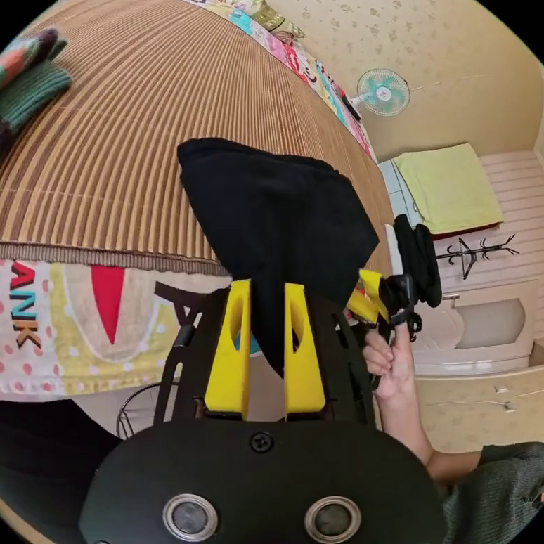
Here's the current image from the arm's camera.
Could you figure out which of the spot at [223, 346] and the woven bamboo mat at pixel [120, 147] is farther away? The woven bamboo mat at pixel [120, 147] is further away.
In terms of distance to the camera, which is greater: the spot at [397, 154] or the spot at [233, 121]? I'd go with the spot at [397, 154].
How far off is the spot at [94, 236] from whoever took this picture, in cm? I'd say 11.2 centimetres.
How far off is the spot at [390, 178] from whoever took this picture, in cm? I'd estimate 177.5 centimetres.
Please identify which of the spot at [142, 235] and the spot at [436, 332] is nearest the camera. The spot at [142, 235], I think.
